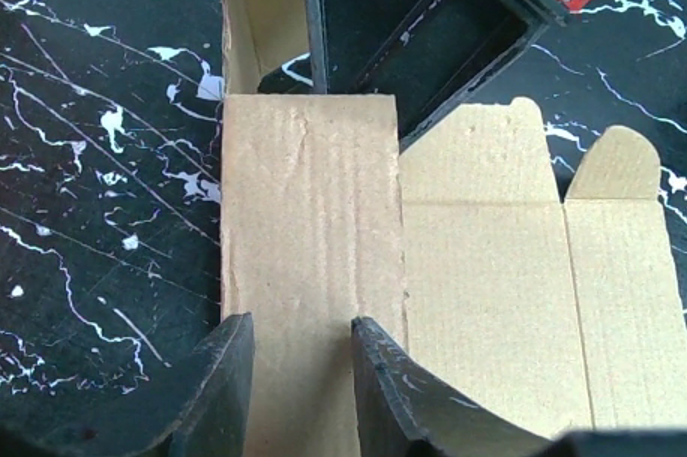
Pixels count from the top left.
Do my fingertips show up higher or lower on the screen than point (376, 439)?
higher
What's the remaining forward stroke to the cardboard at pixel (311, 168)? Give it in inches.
1.7 inches
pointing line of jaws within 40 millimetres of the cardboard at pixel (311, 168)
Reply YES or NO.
YES
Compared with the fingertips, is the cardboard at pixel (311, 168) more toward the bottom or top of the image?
top
